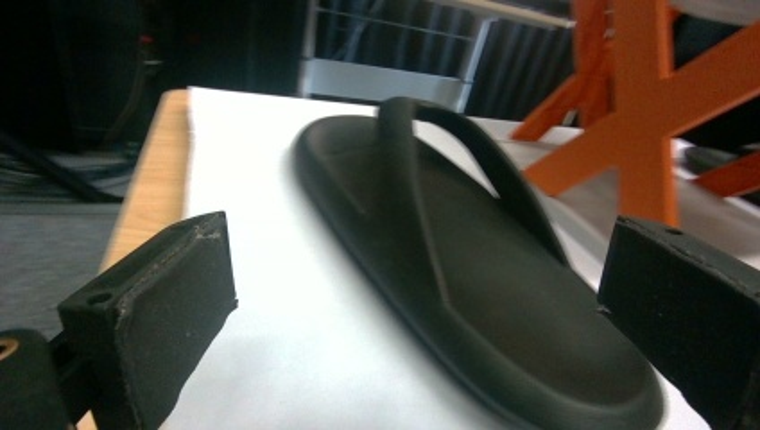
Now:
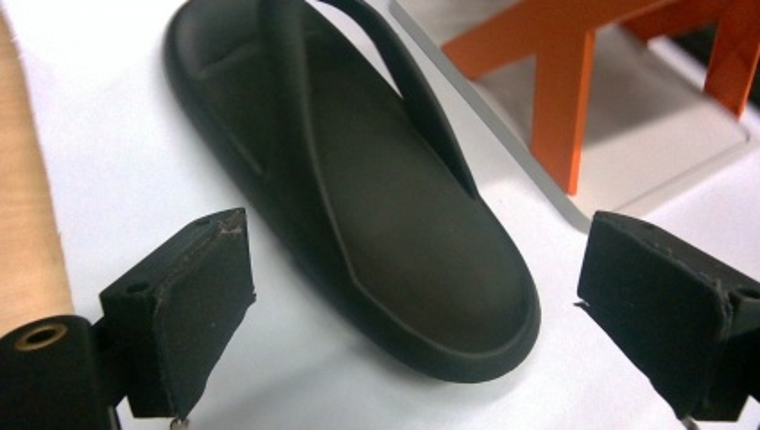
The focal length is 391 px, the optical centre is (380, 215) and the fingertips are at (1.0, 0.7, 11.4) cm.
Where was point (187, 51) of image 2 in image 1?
[314, 143]
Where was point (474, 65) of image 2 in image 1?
[555, 182]
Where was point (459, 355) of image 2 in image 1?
[562, 400]
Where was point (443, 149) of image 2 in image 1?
[534, 227]
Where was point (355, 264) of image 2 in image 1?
[448, 290]
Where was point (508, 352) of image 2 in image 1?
[628, 416]
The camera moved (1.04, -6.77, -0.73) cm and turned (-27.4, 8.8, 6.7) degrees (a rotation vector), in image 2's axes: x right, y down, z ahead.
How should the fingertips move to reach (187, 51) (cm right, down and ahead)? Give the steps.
In image 1: (314, 143)
Lens distortion: small
Without the rotation = (314, 143) rotated by (27.4, -8.8, -6.7) degrees = (200, -82)
Shift in y = -82 - 51 = -133 px
Pixels from centre = -82 - 215 = -297 px
Depth = (focal length * move down - pixels from centre * move ahead) / shift = (391 * (-6.77) - (-297) * (-0.73)) / (-133) = (-2647.07 - 216.81) / (-133) = -2863.88 / (-133) = 21.5 cm
Right of the camera ≈ -10.8 cm
Down from the camera ≈ -9.2 cm
Offset = (right, down, depth) - fingertips = (-10.8, -9.2, 21.5) - (1.0, 0.7, 11.4) = (-11.8, -9.9, 10.1) cm
Is that point where the fingertips would close? no
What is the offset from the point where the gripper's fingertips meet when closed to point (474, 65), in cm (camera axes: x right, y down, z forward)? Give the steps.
In image 1: (555, 182)
Lens distortion: small
Without the rotation = (555, 182) rotated by (27.4, -8.8, -6.7) degrees = (494, -44)
Shift in y = -44 - 65 = -109 px
Pixels from centre = -44 - 215 = -259 px
Depth = (focal length * move down - pixels from centre * move ahead) / shift = (391 * (-6.77) - (-259) * (-0.73)) / (-109) = (-2647.07 - 189.07) / (-109) = -2836.14 / (-109) = 26.0 cm
Right of the camera = (x - centre x) * depth / focal length = (474 - 380) * 26.0 / 391 = 6.3 cm
Down from the camera = (y - centre y) * depth / focal length = (65 - 215) * 26.0 / 391 = -10.0 cm
Offset = (right, down, depth) - fingertips = (6.3, -10.0, 26.0) - (1.0, 0.7, 11.4) = (5.3, -10.7, 14.6) cm
Is that point where the fingertips would close? no
